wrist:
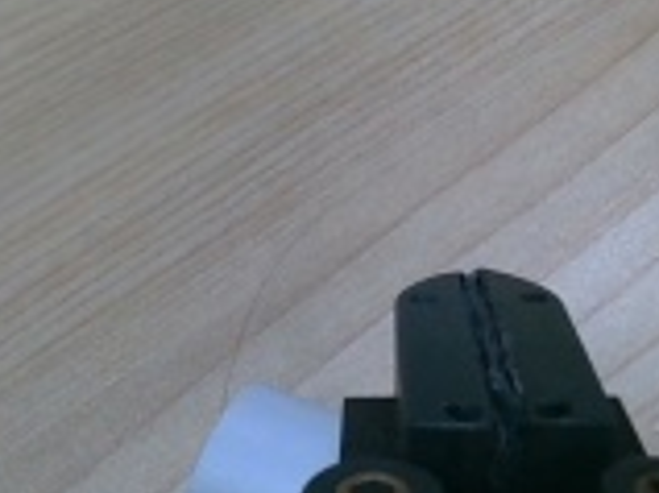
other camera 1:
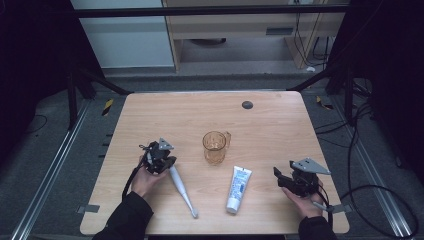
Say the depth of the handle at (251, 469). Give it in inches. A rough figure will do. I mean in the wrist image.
4 inches.

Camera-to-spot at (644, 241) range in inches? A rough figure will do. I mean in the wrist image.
5 inches.

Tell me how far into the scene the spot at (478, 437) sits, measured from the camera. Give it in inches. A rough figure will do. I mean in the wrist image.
3 inches.

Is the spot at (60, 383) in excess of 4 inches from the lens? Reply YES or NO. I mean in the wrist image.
YES.

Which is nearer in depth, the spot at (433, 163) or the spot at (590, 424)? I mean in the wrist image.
The spot at (590, 424).

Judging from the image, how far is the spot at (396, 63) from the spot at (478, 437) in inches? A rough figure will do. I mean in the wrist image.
4 inches.

